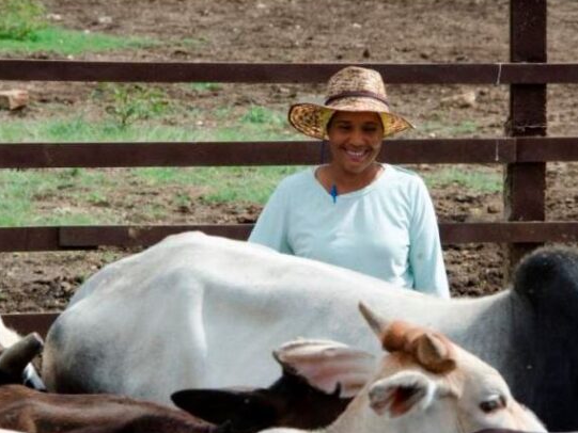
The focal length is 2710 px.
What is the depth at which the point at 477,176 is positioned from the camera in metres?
16.7

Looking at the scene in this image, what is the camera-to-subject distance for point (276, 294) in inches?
328

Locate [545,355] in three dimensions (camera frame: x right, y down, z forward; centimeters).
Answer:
(74, 40, 778)

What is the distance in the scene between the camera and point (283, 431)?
633 centimetres

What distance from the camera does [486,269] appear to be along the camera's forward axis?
13507 millimetres

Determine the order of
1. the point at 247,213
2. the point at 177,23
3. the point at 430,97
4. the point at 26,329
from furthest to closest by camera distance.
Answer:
the point at 177,23
the point at 430,97
the point at 247,213
the point at 26,329

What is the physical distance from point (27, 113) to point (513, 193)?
748 centimetres

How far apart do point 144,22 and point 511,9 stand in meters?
13.7

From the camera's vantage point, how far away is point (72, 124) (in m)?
17.8

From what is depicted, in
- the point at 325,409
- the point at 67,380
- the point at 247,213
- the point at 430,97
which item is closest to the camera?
the point at 325,409

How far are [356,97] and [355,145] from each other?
0.17 meters

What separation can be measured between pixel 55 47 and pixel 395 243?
13752 millimetres

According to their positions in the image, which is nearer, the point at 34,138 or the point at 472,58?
the point at 34,138

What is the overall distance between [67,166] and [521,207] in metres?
2.00

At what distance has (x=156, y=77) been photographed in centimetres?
1156

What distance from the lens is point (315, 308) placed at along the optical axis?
27.0ft

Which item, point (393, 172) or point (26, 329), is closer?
point (393, 172)

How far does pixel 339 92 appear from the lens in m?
9.26

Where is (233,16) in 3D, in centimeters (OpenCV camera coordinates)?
(-53, -192, 2594)

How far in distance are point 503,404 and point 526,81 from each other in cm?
558

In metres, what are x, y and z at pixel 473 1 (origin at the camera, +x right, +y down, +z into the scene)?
(1.87, -2.17, 27.38)

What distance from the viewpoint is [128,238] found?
37.4 feet

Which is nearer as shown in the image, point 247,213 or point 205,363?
point 205,363
